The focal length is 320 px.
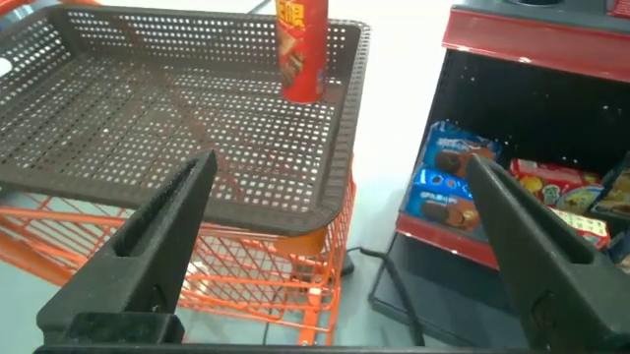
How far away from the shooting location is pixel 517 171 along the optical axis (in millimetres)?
611

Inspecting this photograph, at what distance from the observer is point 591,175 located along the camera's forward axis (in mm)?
598

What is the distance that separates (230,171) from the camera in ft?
1.248

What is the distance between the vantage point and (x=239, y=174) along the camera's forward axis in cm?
37.6

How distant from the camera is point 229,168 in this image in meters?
0.384

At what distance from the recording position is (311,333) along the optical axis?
0.885 meters
